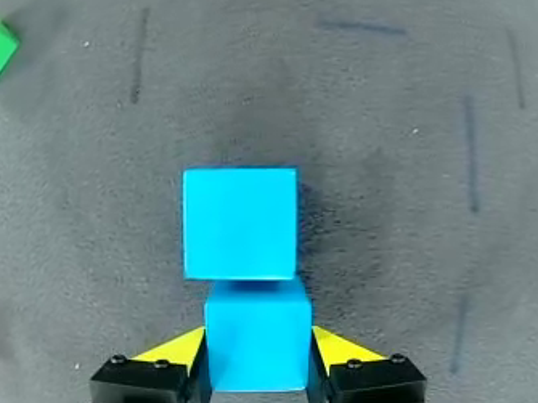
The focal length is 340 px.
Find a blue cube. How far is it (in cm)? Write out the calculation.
Location: (236, 211)
Endpoints: (183, 224), (296, 224)
Size in pixels = 296 − 183 = 113 px
Physical size ≈ 2.9 cm
Distance = focal length × physical size / size in pixels = 340 × 2.9 / 113 = 8.7 cm
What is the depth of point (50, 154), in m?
0.117
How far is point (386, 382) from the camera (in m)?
0.064
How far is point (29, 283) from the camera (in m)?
0.119
